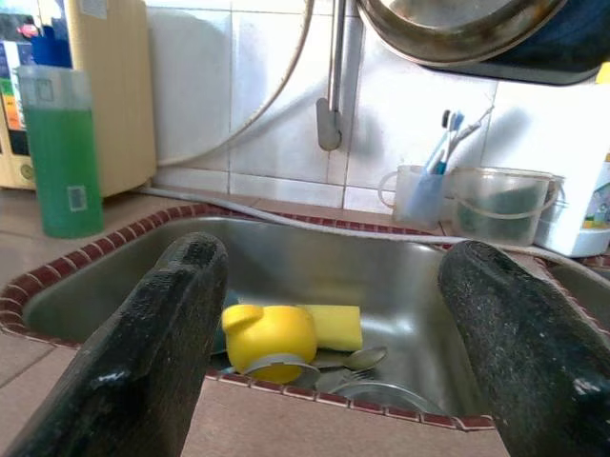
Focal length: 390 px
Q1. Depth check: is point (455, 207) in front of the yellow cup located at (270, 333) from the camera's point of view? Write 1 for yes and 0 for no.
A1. 0

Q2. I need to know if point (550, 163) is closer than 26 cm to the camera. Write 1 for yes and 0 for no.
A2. 0

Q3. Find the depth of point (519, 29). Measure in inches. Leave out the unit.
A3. 17.2

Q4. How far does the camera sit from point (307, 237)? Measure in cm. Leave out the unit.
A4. 53.4

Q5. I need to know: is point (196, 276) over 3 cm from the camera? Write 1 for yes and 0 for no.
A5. 1

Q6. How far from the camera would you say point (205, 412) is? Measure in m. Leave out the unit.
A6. 0.203

